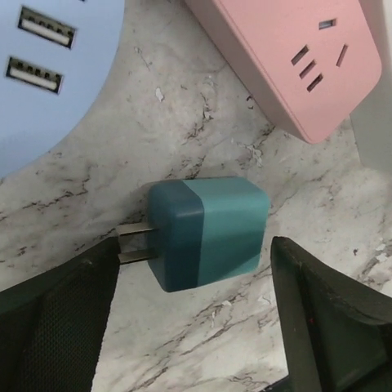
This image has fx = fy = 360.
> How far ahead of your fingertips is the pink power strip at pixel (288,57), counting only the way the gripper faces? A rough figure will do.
3 cm from the fingertips.
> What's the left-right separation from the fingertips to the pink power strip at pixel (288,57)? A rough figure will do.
Estimate: 3 cm to the right.
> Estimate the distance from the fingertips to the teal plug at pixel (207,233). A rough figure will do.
Close to 2 cm.
